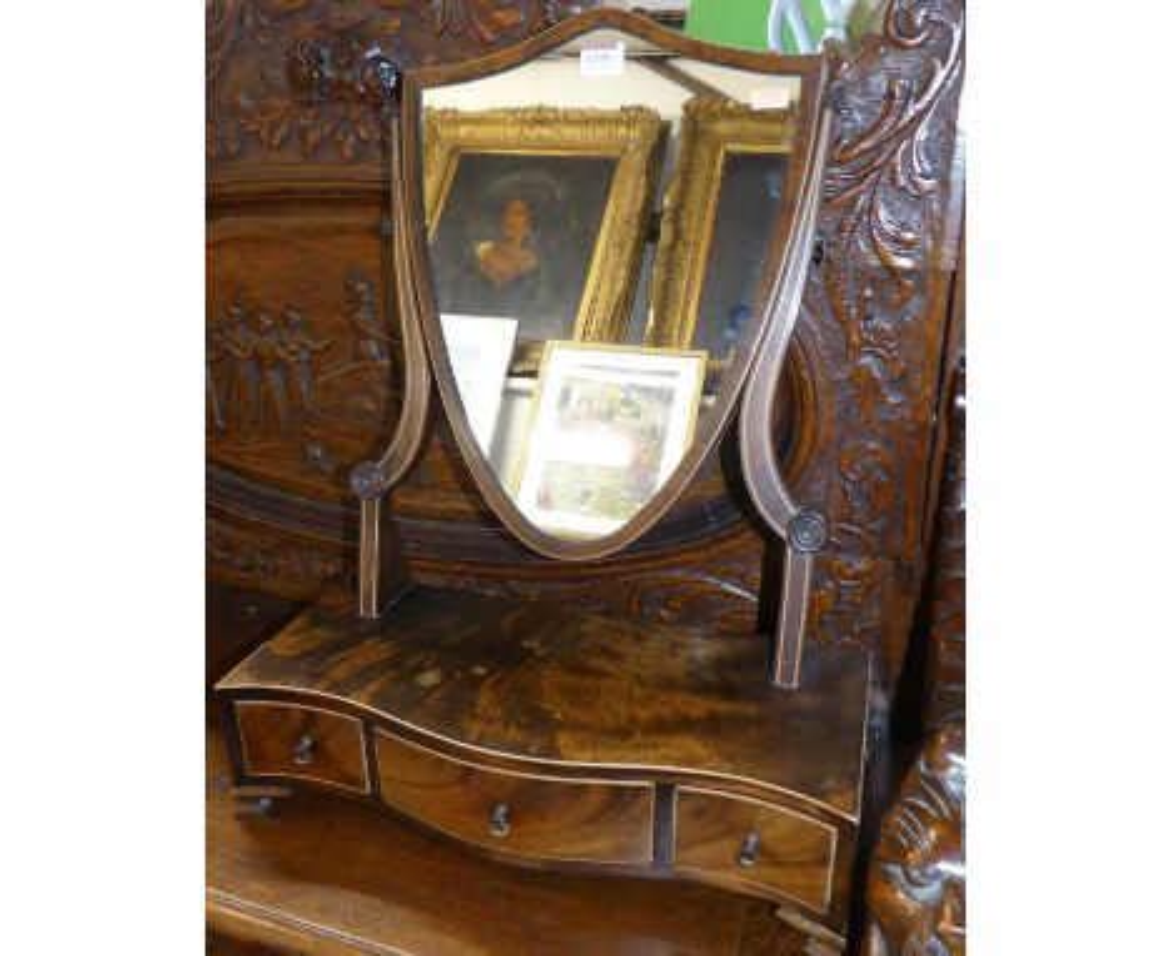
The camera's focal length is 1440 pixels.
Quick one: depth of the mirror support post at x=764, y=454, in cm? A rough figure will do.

100 centimetres

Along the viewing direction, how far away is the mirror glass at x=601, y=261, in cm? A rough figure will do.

102 centimetres

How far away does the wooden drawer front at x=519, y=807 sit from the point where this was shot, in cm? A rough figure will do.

100 centimetres

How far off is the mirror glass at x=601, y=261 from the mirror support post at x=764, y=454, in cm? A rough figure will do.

18 centimetres

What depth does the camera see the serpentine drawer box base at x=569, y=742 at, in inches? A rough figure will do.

39 inches

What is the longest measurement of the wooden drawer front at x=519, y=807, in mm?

195 millimetres

